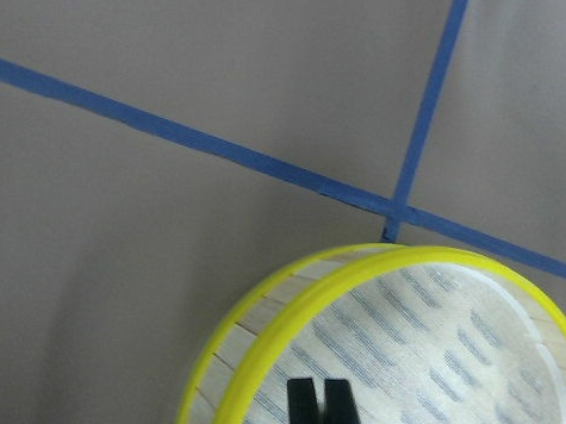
[request] What's the depth of point [163, 48] in this frame? [mm]
[reply] approximately 265 mm
[request] I want the depth gap: how far behind point [66, 242] is point [437, 415]? [mm]
[reply] approximately 39 mm
[request] Depth order question: does point [268, 300] come after point [498, 1] going away from the camera? Reply YES or NO.
[reply] NO
[request] Tell me how far it is between point [66, 242] and point [464, 378]. [mm]
[reply] approximately 210 mm
[request] Measure the straight-line distance from point [498, 1] to point [163, 48]. [mm]
[reply] approximately 215 mm
[request] which one closer to camera, point [464, 378] or point [4, 369]?
[reply] point [4, 369]
